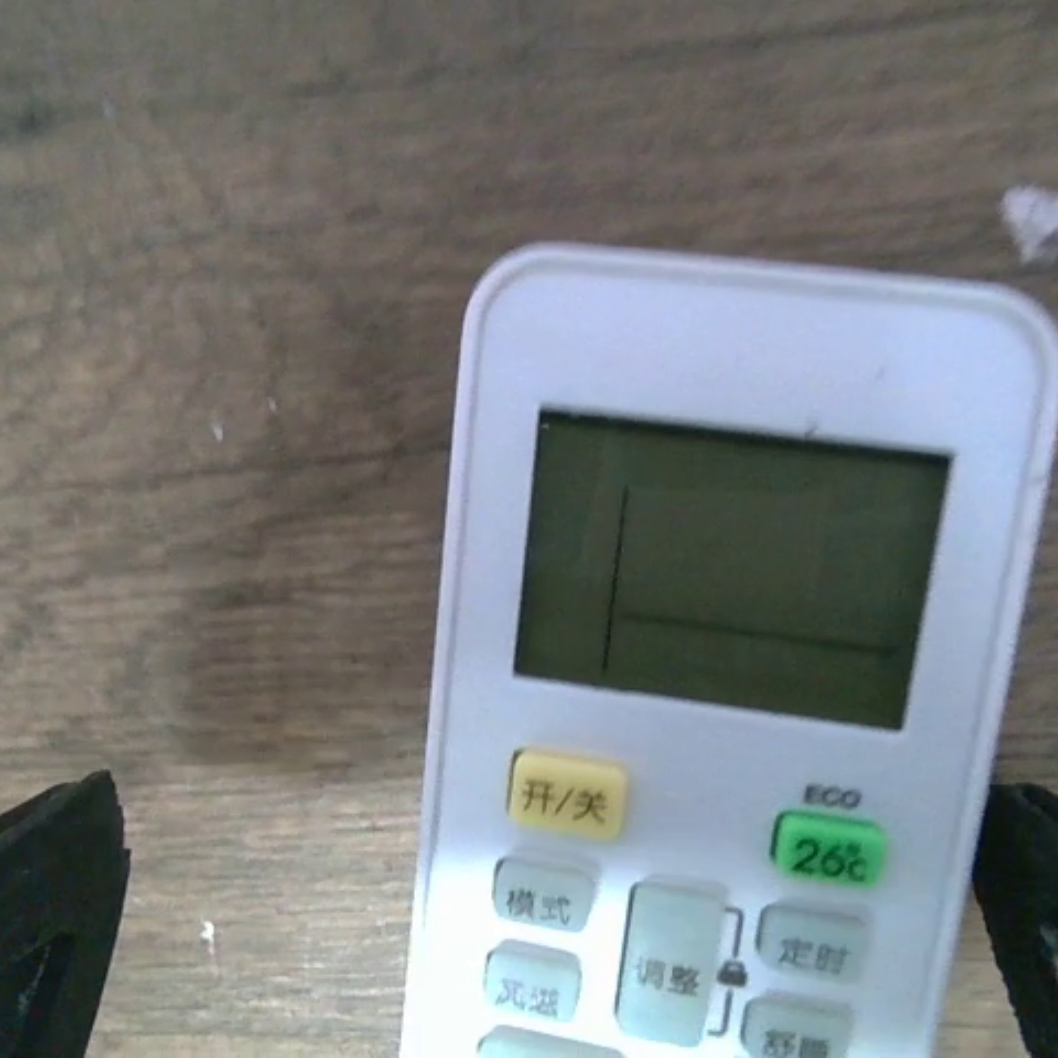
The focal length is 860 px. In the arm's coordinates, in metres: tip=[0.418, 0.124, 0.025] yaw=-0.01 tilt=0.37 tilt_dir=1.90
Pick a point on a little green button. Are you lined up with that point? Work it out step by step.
Little green button: pixel (818, 847)
Spot straight below the gripper: (567, 839)
Error right in the picture ≈ 0.025 m
Error up in the picture ≈ 0.005 m
Picture right, in the arm's axes = (cos(yaw), sin(yaw)) = (cos(-0.01), sin(-0.01)) = (1.000, -0.010)
Picture up, in the arm's axes = (-sin(yaw), cos(yaw)) = (0.010, 1.000)
Move = error right × picture right + error up × picture up = 0.025 × (1.000, -0.010) + 0.005 × (0.010, 1.000) = (0.025, 0.005) m
Target = tip + move = (0.418, 0.124) + (0.025, 0.005) = (0.443, 0.129) m
Length of the move = √(0.025² + 0.005²) = 0.025 m
Lined up (within 0.02 m)? 0.025 ≥ 0.02, so no
